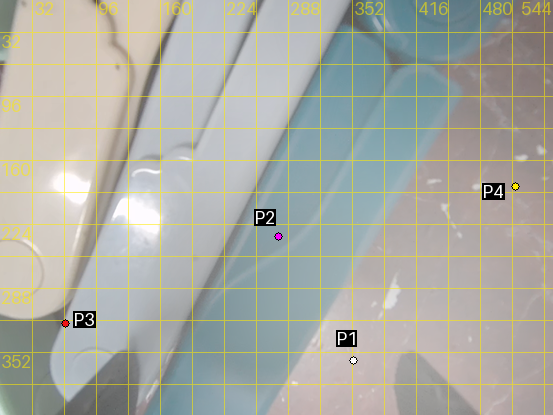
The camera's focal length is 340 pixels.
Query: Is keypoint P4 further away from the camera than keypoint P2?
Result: yes
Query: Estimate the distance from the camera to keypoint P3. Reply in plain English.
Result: The distance from the camera to keypoint P3 is 9.7 centimetres.
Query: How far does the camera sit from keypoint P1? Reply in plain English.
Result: Seen from the camera, keypoint P1 lies at a depth of 13.1 centimetres.
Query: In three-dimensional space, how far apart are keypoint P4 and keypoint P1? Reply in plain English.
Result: The distance from keypoint P4 to keypoint P1 is 7.9 centimetres.
